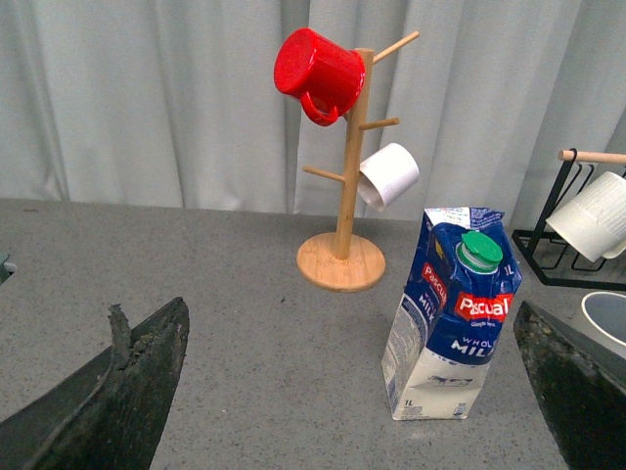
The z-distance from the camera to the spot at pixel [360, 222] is 69 cm.
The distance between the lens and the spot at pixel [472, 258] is 28 cm.
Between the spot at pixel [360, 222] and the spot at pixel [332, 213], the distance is 5 cm.
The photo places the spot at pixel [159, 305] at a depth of 49 cm.
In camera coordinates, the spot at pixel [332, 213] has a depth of 70 cm.
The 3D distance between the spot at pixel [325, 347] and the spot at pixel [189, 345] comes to 15 cm.
